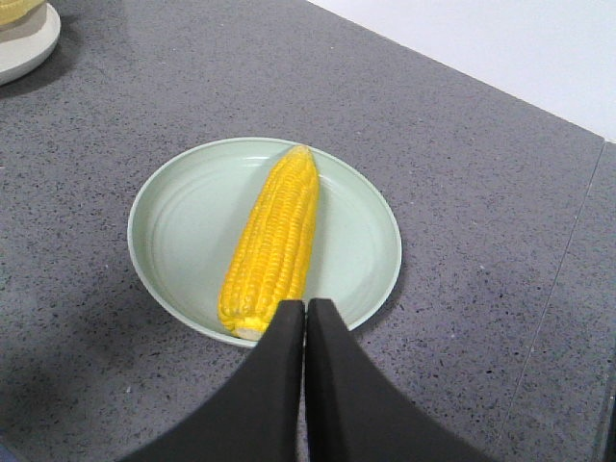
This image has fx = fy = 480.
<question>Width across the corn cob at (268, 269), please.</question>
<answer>Approx. 0.048 metres.</answer>
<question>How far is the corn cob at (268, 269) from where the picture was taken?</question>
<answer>Approx. 0.297 metres.</answer>
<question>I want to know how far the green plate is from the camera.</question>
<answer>Approx. 0.373 metres.</answer>
